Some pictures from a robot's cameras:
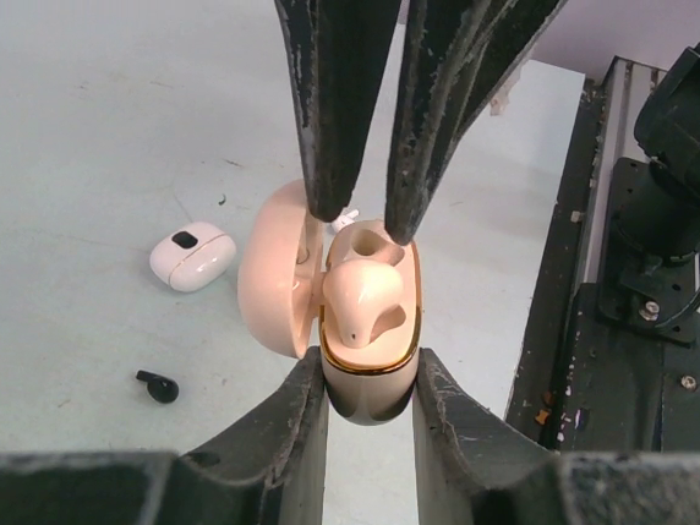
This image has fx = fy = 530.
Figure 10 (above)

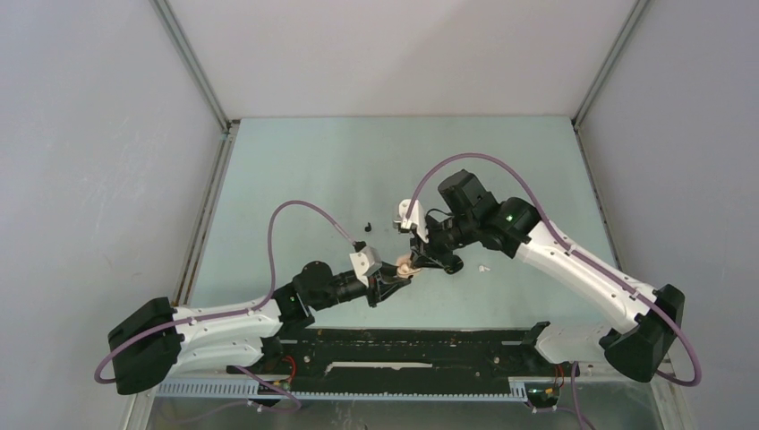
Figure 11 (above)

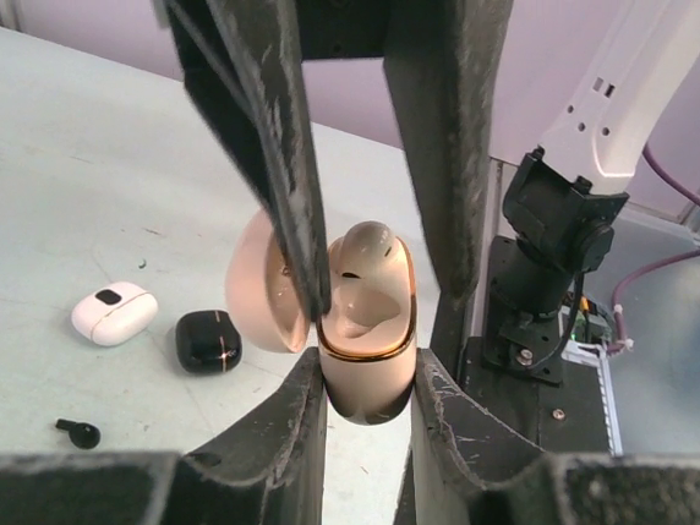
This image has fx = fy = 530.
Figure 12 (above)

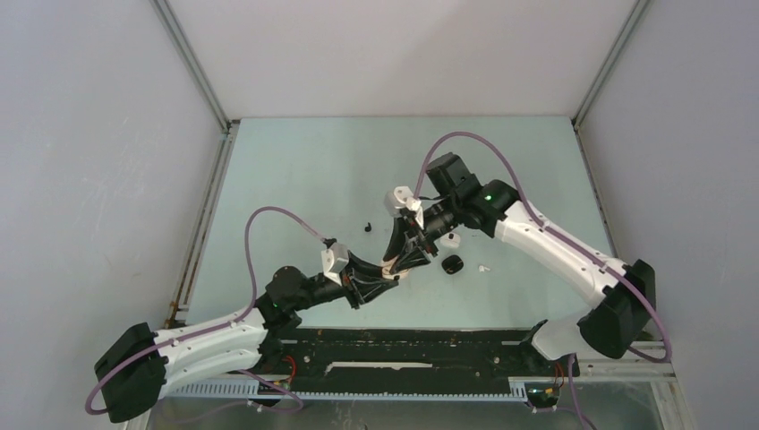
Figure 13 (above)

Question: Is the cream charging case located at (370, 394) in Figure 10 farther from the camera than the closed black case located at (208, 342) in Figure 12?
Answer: No

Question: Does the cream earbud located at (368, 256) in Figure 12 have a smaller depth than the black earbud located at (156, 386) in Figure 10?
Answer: Yes

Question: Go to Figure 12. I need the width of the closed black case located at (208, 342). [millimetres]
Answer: 46 millimeters

